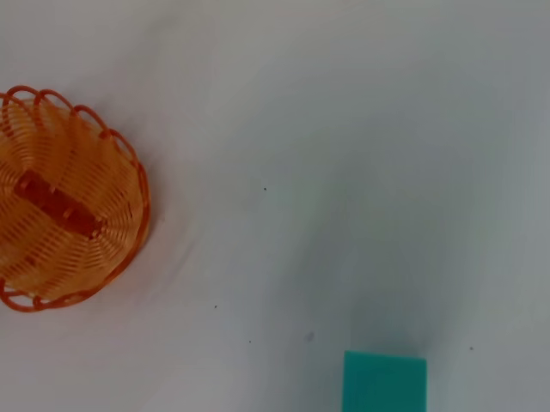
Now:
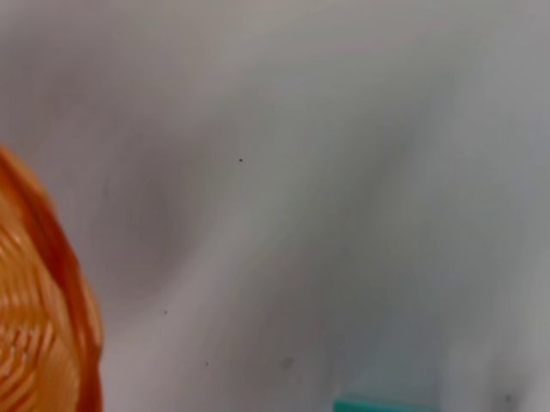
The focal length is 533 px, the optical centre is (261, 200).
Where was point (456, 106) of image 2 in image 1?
[414, 137]
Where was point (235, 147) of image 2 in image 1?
[250, 177]
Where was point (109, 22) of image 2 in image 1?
[149, 89]
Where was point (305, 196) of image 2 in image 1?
[306, 210]
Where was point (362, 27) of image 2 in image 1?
[340, 82]
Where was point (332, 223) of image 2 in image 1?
[327, 230]
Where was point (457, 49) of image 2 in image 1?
[412, 95]
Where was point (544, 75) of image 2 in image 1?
[477, 111]
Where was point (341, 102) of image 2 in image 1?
[328, 139]
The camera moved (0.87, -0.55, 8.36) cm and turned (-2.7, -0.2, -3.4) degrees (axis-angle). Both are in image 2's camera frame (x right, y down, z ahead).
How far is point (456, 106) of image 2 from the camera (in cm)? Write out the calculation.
Same point in image 1: (414, 137)
Lens distortion: small
Corrected for the turn = (414, 137) rotated by (2.7, 0.2, 3.4) degrees = (421, 121)
Parallax in x = 421 - 456 = -35 px
Pixels from centre = 421 - 261 = 160 px
Depth = (focal length * move right - pixels from centre * move ahead) / parallax = (533 * 0.87 - 160 * 8.36) / (-35) = (463.71 - 1337.6) / (-35) = -873.89 / (-35) = 25.0 cm
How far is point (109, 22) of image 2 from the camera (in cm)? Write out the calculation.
Same point in image 1: (149, 89)
Lens distortion: small
Corrected for the turn = (149, 89) rotated by (2.7, 0.2, 3.4) degrees = (157, 56)
Parallax in x = 157 - 109 = 48 px
Pixels from centre = 157 - 261 = -104 px
Depth = (focal length * move right - pixels from centre * move ahead) / parallax = (533 * 0.87 - (-104) * 8.36) / 48 = (463.71 - (-869.44)) / 48 = 1333.15 / 48 = 27.8 cm
